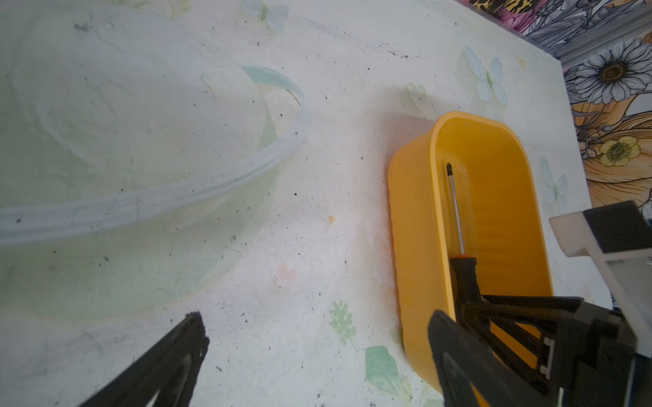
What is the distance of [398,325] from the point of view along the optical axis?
22.5cm

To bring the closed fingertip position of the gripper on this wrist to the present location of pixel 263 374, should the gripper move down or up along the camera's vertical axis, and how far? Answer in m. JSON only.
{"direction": "down", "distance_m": 0.071}

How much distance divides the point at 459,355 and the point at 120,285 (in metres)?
0.180

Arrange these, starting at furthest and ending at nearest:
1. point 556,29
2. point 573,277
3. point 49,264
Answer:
point 556,29
point 573,277
point 49,264

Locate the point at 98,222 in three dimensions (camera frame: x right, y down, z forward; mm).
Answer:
(-135, 15, 140)

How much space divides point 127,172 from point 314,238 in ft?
0.458

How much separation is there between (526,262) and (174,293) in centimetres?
33.6

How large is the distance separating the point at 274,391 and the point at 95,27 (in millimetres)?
270

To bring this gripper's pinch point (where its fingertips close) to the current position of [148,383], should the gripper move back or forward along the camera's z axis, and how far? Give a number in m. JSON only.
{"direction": "back", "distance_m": 0.030}

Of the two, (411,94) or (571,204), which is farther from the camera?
(571,204)

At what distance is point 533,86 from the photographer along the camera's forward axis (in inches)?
17.81

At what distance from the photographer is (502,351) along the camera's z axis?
0.191 meters

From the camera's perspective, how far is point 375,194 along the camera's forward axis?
0.237 m

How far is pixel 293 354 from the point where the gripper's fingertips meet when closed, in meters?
0.107

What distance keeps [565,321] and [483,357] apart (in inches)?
6.04

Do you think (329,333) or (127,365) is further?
(329,333)

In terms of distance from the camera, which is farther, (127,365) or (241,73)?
(241,73)

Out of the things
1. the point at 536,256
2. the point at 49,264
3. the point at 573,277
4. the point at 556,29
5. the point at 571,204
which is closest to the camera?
the point at 49,264

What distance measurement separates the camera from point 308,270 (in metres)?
0.193

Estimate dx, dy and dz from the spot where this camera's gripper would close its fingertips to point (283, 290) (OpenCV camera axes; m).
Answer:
(-0.028, 0.019, 0.088)

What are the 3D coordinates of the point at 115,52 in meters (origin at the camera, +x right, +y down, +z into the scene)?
(-0.140, -0.093, 0.157)

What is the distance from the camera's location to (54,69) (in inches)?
5.57

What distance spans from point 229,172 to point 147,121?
2.43 inches

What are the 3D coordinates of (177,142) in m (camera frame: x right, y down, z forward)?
(-0.102, -0.037, 0.165)

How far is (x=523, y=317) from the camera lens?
18.4cm

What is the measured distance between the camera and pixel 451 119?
21.1 centimetres

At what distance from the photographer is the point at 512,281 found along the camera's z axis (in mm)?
259
